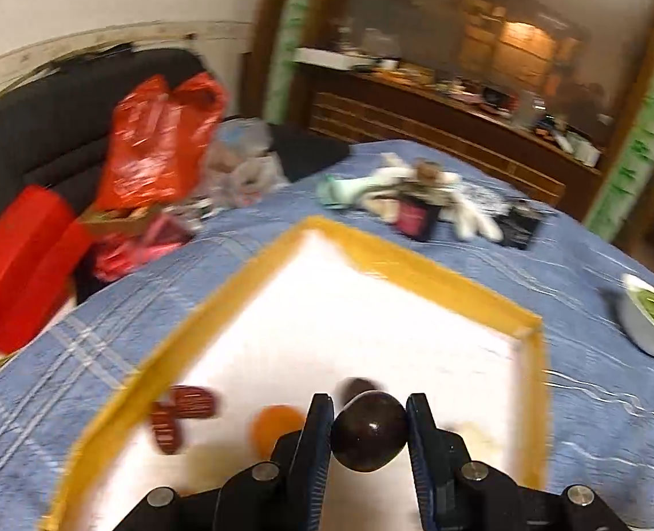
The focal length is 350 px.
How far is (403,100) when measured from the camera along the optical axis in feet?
3.70

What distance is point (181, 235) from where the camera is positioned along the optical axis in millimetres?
742

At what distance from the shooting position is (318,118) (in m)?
1.33

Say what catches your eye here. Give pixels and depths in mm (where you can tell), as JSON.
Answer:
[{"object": "yellow-rimmed tray", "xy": [417, 265], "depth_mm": 296}, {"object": "dark sofa", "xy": [28, 116]}, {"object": "blue checked tablecloth", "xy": [628, 384], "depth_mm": 265}]

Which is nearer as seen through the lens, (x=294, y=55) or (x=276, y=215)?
(x=276, y=215)

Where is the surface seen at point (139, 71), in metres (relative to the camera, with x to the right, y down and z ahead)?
(-0.628, -0.653, 0.913)

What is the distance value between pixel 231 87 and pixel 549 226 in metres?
1.55

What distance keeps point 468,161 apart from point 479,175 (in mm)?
545

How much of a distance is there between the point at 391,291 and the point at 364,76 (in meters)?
1.09

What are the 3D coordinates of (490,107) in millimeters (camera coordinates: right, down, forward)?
(600, -633, 1152)

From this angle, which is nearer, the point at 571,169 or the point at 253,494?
the point at 253,494

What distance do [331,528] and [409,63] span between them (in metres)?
1.49

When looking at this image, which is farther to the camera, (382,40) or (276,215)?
(382,40)

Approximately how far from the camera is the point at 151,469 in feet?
0.51

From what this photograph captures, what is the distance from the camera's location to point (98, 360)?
19.0 centimetres

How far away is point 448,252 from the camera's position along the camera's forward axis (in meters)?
0.39

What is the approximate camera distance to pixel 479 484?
59 mm

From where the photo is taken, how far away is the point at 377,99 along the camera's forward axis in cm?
116.6
